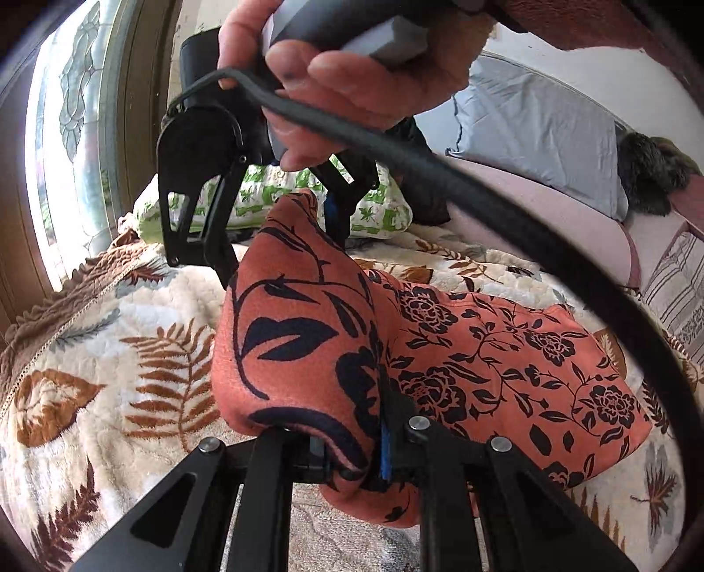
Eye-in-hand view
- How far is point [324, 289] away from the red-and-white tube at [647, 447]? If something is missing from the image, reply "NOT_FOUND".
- NOT_FOUND
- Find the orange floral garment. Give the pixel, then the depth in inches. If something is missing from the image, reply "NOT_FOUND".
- [506, 352], 9.5 inches
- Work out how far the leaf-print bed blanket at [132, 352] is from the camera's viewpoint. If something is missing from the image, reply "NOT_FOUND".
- It's roughly 8.5 inches from the lens.
